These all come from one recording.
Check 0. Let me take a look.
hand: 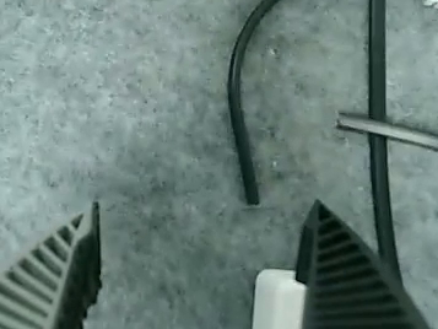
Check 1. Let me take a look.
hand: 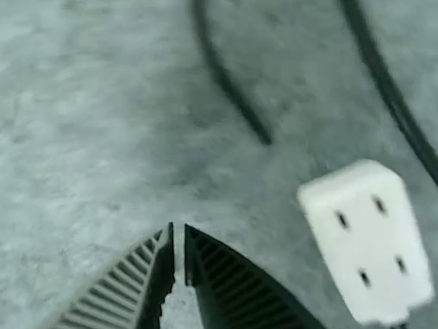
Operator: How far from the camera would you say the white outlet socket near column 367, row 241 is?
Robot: 12.0 centimeters.
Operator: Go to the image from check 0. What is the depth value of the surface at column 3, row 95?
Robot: 15.8 centimeters.
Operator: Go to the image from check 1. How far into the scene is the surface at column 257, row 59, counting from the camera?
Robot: 13.3 centimeters.
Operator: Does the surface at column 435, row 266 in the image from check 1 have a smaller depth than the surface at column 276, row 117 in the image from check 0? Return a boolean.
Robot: True
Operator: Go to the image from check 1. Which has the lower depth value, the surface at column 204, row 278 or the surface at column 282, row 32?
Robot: The surface at column 204, row 278.
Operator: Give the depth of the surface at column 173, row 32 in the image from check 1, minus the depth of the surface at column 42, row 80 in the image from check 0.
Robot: -2.8 centimeters.
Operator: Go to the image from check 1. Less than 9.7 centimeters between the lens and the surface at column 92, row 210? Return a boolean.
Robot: False
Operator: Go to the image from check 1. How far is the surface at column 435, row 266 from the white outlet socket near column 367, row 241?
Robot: 4.2 centimeters.
